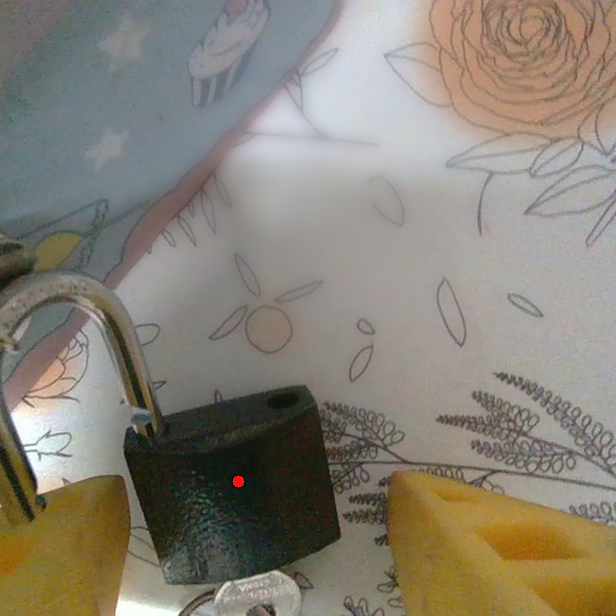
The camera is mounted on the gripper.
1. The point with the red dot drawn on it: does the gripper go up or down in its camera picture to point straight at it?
up
